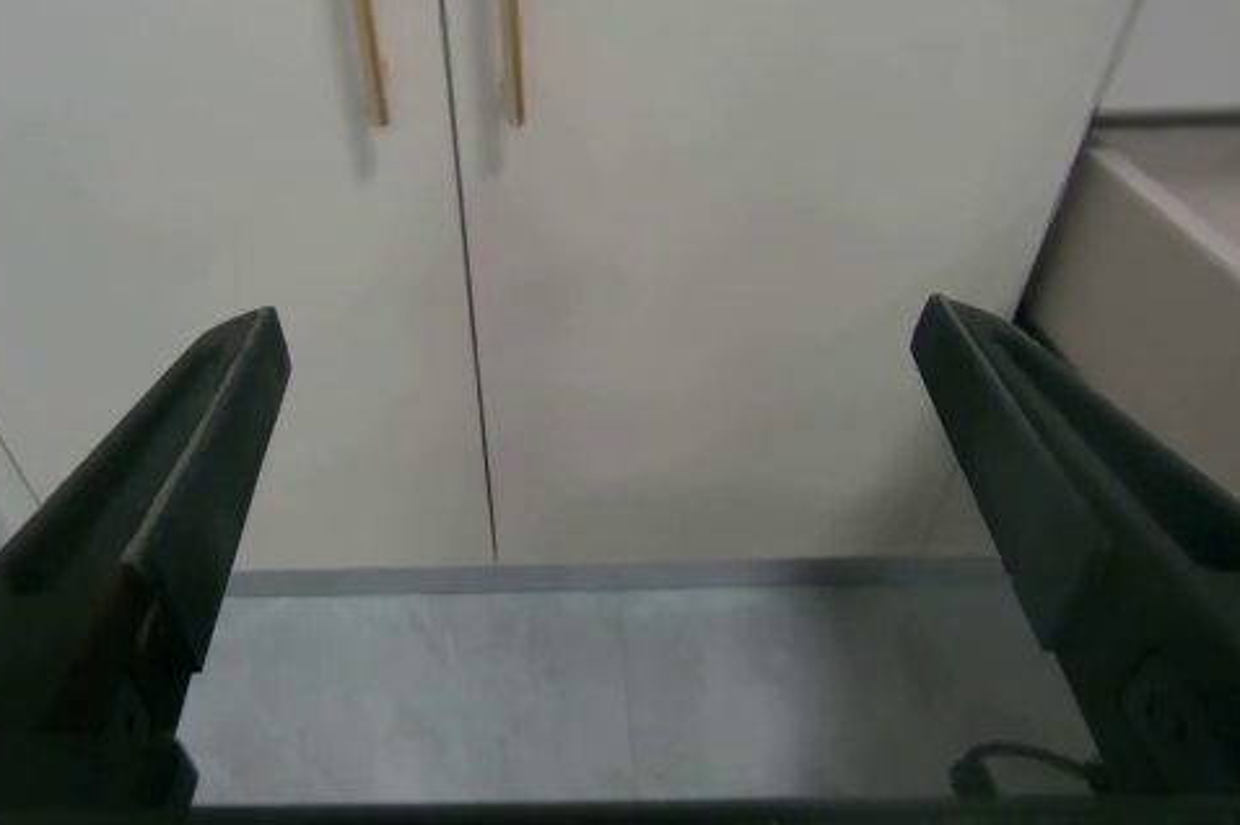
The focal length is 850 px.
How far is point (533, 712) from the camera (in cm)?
80.7
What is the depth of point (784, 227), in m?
0.589
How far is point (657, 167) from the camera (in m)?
0.560
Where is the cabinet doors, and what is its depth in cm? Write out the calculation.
Position in the image: (701, 177)
Endpoints: (468, 227), (1044, 227)
Apparent span = 1044 - 468 = 576 px
Physical span: about 40.2 cm
Depth = focal length * physical span / apparent span = 850 * 40.2 / 576 = 59.3 cm
